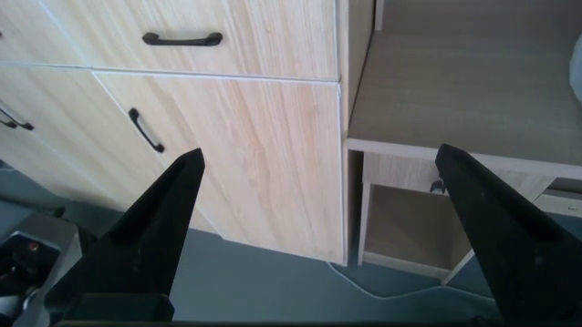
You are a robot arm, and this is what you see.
Operator: Pick the farther one: the spot at pixel <63, 187> or the spot at pixel <243, 78>.
Robot: spot at pixel <63, 187>
Operator: What's the depth to the spot at pixel <464, 285> in metres? Number only.
Robot: 0.939
Operator: Range to the spot at pixel <201, 252> in metres? Number only.
Robot: 1.124
